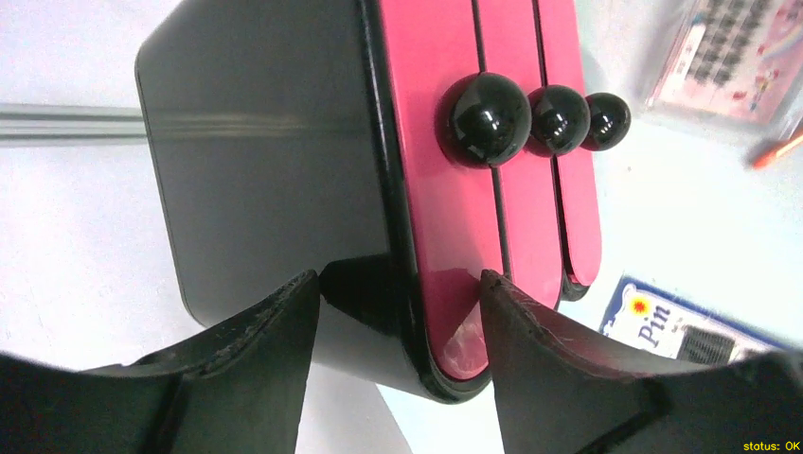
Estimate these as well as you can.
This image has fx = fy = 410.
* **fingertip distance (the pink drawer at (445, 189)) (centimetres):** 3.9
